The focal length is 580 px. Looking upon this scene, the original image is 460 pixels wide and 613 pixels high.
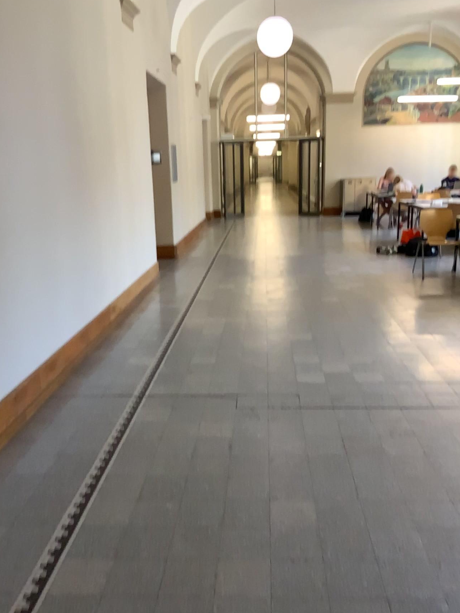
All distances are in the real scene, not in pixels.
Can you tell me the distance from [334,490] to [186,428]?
3.30ft

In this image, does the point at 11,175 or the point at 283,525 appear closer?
the point at 283,525

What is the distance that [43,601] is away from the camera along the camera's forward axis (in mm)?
2055

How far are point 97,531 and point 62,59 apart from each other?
341cm

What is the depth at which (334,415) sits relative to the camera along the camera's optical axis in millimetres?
3465

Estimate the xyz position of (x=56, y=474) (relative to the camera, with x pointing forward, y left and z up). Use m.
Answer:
(2.88, 0.85, -0.83)

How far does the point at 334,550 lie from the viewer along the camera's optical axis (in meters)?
2.28

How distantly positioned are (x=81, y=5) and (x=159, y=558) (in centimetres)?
430

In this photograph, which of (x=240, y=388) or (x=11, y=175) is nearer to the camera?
(x=11, y=175)

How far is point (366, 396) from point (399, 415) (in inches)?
12.6

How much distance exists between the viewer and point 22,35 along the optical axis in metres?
3.54

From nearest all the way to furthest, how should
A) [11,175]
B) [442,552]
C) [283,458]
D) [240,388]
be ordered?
[442,552], [283,458], [11,175], [240,388]

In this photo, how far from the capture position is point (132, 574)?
217cm

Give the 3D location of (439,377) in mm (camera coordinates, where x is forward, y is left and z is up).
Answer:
(4009, -1452, -493)

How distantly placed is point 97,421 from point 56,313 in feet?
3.26

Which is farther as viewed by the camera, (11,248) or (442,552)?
(11,248)

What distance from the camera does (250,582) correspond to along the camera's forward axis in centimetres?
211

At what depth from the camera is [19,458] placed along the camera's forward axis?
121 inches

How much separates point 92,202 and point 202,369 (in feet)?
5.90

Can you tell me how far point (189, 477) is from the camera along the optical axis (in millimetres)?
2829

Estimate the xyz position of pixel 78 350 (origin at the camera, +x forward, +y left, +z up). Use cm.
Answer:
(457, 120, -35)

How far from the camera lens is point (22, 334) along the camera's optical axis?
3516mm

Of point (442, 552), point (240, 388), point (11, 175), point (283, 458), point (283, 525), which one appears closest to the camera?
point (442, 552)
